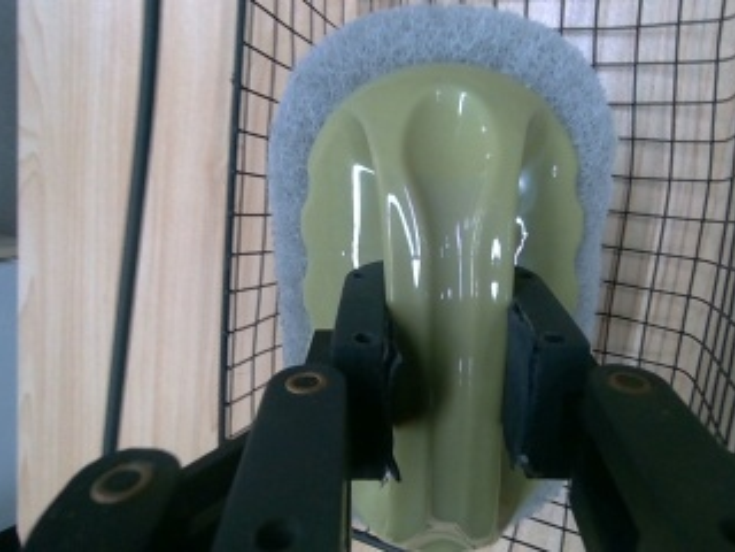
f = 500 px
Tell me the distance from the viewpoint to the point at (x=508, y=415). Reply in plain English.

The range from the camera to the point at (x=508, y=415) is 3.3 in.

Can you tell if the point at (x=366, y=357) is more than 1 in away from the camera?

yes

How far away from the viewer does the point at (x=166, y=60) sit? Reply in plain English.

From the look of it, the point at (x=166, y=60) is 10.7 in from the camera.

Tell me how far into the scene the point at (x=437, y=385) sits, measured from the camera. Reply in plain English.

The point at (x=437, y=385) lies at roughly 3.4 in from the camera.

